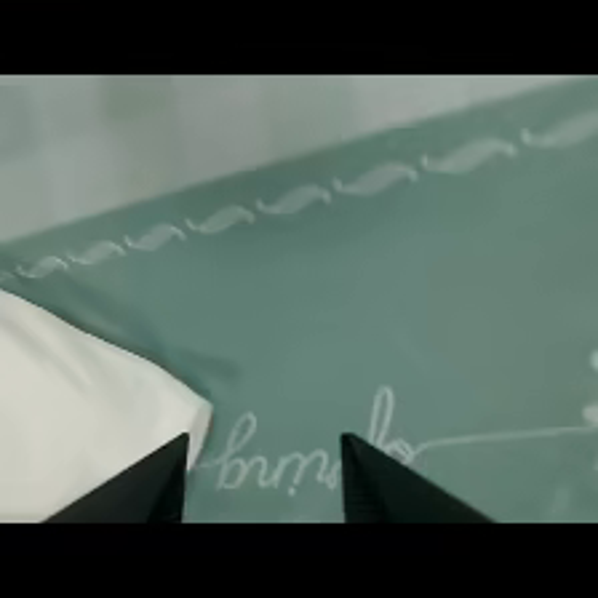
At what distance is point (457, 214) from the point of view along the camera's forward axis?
0.773 feet

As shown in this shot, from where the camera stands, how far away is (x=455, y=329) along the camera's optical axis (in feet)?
0.797

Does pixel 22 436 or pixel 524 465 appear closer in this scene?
pixel 524 465

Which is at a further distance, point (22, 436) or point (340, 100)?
point (22, 436)

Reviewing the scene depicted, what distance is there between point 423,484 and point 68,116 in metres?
0.245

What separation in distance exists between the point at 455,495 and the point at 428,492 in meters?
0.119

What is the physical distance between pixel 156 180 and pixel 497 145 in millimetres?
149

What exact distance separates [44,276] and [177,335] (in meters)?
0.085

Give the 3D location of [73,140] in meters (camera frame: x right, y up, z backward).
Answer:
(-0.091, 0.094, -0.301)

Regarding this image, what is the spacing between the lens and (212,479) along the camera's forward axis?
0.306 metres

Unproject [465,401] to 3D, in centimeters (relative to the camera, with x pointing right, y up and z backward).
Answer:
(8.3, -2.8, -24.6)

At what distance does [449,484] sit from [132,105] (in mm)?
221

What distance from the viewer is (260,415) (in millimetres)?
286

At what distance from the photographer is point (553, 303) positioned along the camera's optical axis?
22.7 centimetres

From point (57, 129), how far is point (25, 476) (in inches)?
7.44

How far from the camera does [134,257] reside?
11.75 inches

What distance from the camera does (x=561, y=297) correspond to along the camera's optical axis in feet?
0.740

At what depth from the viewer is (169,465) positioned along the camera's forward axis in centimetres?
16.4

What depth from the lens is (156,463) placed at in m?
0.165

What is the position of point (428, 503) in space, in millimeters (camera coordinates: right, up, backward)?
(39, -40, -141)
